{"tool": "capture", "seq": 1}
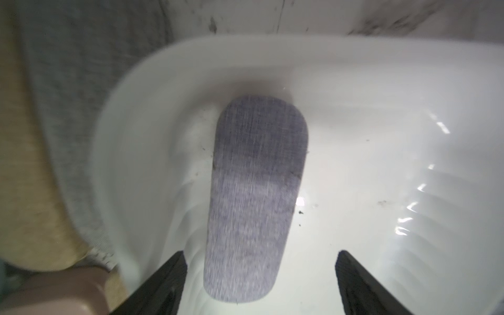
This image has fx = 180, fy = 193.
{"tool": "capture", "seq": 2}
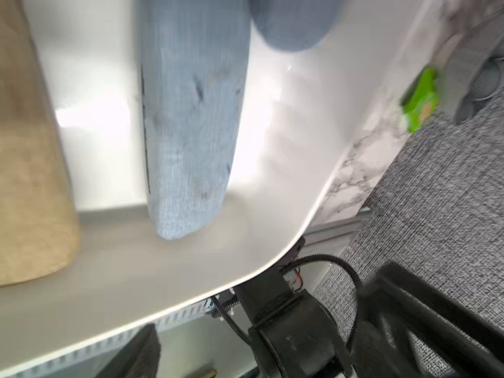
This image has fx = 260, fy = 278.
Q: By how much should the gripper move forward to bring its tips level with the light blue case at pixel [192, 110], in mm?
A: 81 mm.
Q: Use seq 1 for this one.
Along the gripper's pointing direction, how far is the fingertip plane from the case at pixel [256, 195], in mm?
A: 25 mm.
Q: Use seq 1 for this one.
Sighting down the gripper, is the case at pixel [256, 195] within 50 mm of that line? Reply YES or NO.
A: YES.
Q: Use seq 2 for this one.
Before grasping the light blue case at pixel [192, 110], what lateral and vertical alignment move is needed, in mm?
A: 31 mm to the left, then 58 mm up.
